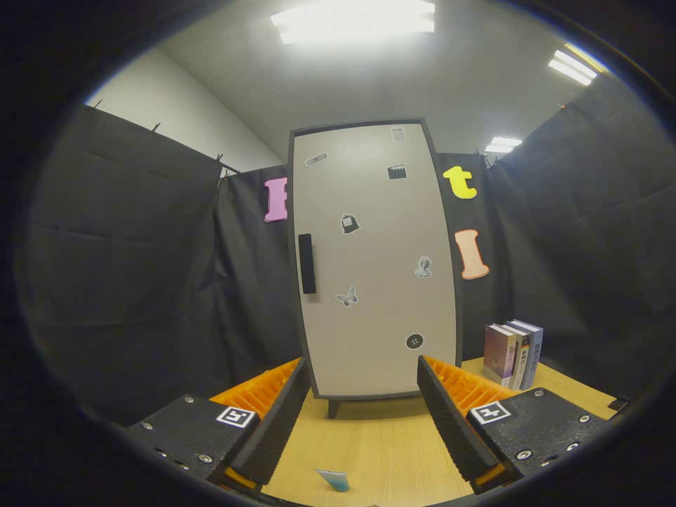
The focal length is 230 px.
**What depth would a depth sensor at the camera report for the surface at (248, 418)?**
Its depth is about 62 millimetres.

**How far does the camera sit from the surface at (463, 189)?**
It's roughly 987 millimetres from the lens.

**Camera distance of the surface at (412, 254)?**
About 420 millimetres from the camera.

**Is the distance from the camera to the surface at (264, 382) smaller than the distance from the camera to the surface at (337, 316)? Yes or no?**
yes

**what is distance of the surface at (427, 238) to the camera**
Its depth is about 419 millimetres.

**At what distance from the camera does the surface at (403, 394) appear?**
384 millimetres, roughly.

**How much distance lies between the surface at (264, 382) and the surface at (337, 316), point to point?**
331 millimetres or so.

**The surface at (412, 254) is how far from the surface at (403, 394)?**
I'd say 341 millimetres.

